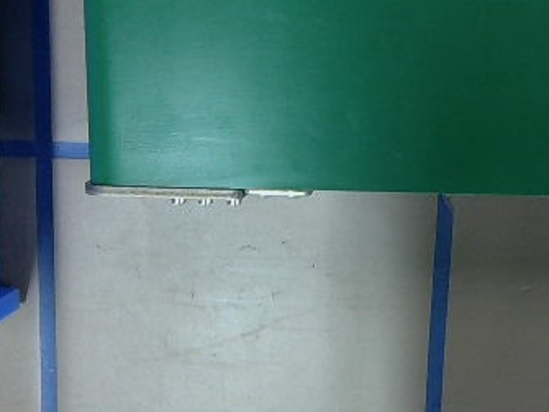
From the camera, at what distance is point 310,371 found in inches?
18.74

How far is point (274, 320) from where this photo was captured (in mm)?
474

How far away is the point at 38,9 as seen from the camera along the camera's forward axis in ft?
1.51

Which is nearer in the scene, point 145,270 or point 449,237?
point 449,237

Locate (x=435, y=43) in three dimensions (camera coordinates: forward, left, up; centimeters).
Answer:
(36.6, -7.9, 8.0)

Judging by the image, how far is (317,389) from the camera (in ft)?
1.57

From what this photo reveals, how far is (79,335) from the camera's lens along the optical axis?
0.49 m

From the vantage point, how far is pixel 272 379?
48.0 cm

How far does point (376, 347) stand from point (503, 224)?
0.11 meters

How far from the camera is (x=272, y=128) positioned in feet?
1.26

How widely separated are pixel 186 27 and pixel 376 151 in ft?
0.37

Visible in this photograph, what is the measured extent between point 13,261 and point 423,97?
10.78 inches

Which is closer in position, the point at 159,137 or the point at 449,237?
the point at 159,137

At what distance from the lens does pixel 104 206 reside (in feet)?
1.56

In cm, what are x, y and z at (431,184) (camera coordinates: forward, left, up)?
(37.6, -7.9, 1.1)

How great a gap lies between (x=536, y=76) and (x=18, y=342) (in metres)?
0.35

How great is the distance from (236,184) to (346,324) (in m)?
0.13

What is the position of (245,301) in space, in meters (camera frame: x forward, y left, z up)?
(0.474, 0.018, -0.058)

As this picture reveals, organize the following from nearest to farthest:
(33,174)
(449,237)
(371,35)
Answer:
(371,35) → (449,237) → (33,174)

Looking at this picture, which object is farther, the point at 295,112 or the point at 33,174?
the point at 33,174

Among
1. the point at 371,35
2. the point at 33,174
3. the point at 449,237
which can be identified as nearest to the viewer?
the point at 371,35

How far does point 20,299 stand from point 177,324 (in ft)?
0.32

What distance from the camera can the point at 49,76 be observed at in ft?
1.53
